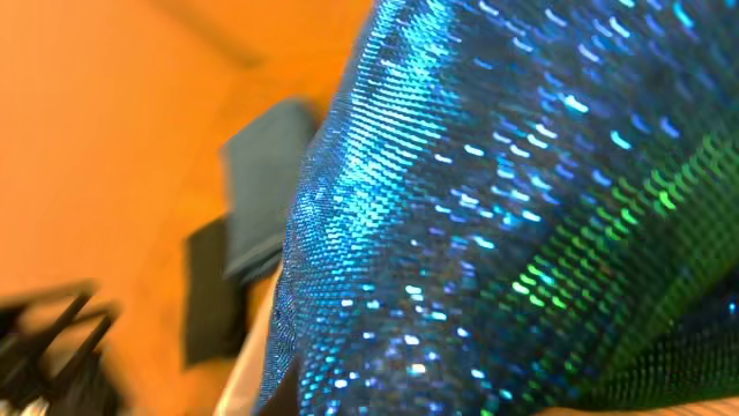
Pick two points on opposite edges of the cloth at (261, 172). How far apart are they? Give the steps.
Real span ≈ 32.0 cm
Edge pixels: (233, 278), (280, 103)
Span in the image = √((280 − 233)² + (278 − 103)²) = 181 px
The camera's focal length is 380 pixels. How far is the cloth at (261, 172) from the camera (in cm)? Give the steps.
Distance = focal length × real span / span in the image = 380 × 32.0 / 181 = 67.2 cm
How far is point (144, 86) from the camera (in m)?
0.85
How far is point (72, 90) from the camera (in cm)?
75.6
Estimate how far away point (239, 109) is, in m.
0.94
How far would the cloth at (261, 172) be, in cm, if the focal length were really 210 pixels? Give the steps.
Distance = focal length × real span / span in the image = 210 × 32.0 / 181 = 37.1 cm
